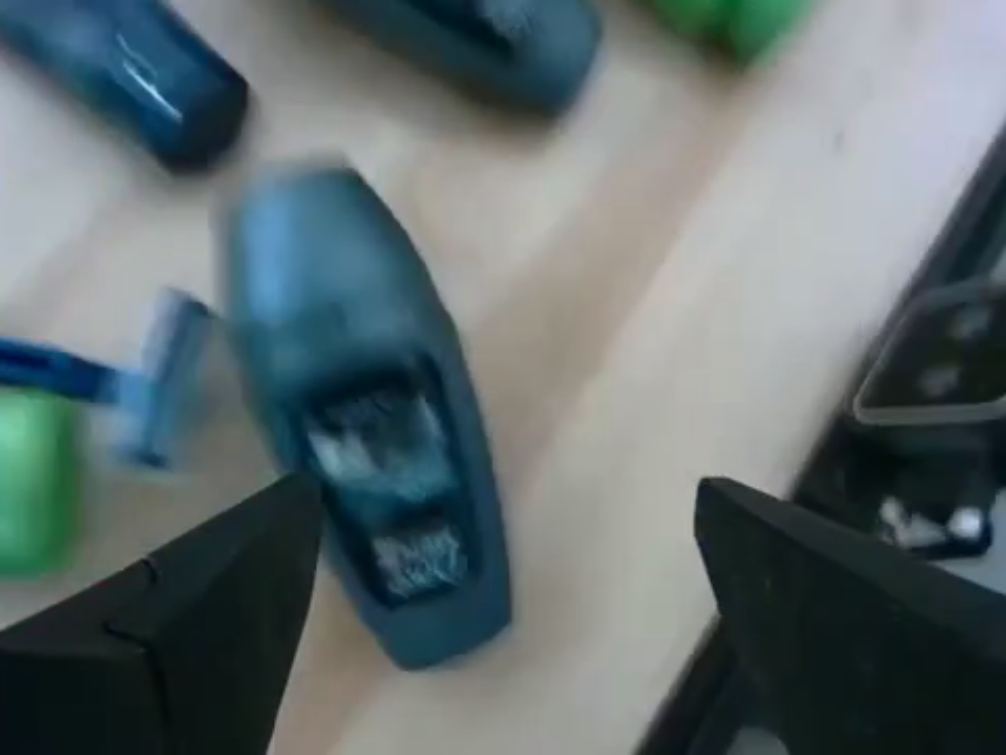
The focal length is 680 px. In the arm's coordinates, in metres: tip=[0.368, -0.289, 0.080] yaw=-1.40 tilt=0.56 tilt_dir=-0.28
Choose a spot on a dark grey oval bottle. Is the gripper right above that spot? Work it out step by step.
Dark grey oval bottle: at (369, 451)
Spot straight below the gripper: (463, 501)
Gap right in the picture ≈ -0.019 m
Gap up in the picture ≈ 0.009 m
Picture right, in the arm's axes = (cos(yaw), sin(yaw)) = (cos(-1.40), sin(-1.40)) = (0.170, -0.985)
Picture up, in the arm's axes = (-sin(yaw), cos(yaw)) = (0.985, 0.170)
Move = gap right * picture right + gap up * picture up = -0.019 * (0.170, -0.985) + 0.009 * (0.985, 0.170) = (0.006, 0.020) m
New position = tip + move = (0.368, -0.289) + (0.006, 0.020) = (0.374, -0.269) m
Distance to move = sqrt(0.006^2 + 0.020^2) = 0.021 m
Lined up (within 0.02 m)? 0.021 >= 0.02, so no
